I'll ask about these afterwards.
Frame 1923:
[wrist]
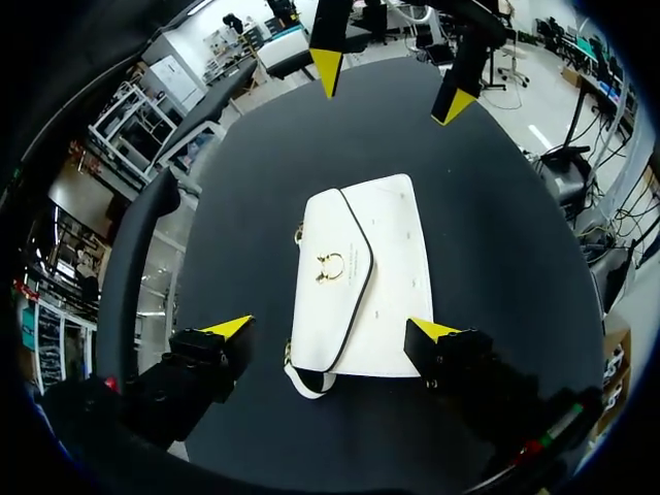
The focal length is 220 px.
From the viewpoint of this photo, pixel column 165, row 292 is 146.2 cm away.
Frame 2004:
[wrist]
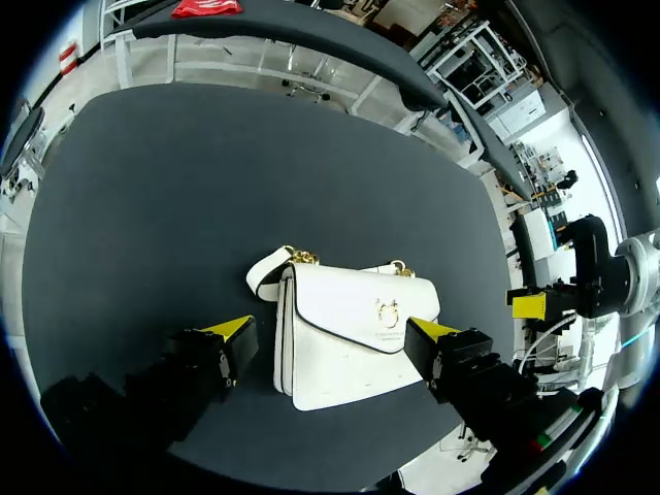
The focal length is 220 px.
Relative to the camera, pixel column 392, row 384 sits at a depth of 19.2 cm.
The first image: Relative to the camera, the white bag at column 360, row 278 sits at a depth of 18.7 cm.
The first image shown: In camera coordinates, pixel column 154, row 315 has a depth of 161.8 cm.
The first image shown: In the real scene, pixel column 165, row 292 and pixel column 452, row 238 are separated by 203.0 cm, point to point.
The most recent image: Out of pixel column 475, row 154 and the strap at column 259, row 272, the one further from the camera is pixel column 475, row 154.
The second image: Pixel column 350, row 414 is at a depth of 21.9 cm.
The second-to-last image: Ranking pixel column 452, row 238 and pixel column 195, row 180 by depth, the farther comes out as pixel column 195, row 180.
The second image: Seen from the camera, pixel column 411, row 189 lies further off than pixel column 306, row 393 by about 24.7 cm.
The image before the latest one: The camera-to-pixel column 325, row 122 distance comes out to 42.9 cm.
